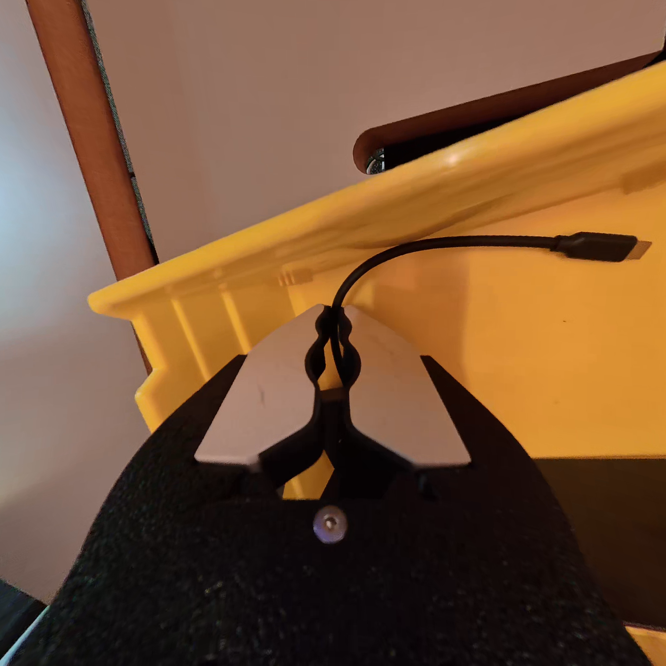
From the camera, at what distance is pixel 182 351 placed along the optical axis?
109 millimetres

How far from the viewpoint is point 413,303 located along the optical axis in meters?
0.154

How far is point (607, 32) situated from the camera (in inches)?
4.15

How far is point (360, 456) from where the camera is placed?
7.1 centimetres

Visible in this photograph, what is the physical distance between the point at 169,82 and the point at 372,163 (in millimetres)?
129

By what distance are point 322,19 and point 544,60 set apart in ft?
0.328

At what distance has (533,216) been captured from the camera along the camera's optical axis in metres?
0.126

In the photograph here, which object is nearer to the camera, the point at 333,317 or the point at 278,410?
the point at 278,410

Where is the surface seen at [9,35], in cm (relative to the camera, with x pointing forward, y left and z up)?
(15.7, 18.2, 16.8)

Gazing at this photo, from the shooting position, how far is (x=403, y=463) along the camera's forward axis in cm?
6.3

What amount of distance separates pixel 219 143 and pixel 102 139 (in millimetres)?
85

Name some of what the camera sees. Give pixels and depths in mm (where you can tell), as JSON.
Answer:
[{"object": "black plug", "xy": [596, 247], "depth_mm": 117}, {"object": "thin black cable", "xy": [424, 245]}, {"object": "yellow bin", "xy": [504, 342], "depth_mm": 144}]

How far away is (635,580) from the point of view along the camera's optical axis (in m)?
0.095

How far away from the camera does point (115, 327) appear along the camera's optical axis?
0.673 ft

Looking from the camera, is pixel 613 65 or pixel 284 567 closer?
pixel 284 567

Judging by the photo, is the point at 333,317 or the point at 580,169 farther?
the point at 333,317

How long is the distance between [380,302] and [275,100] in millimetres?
122

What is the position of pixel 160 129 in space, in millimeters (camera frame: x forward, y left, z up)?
(174, 107, 127)
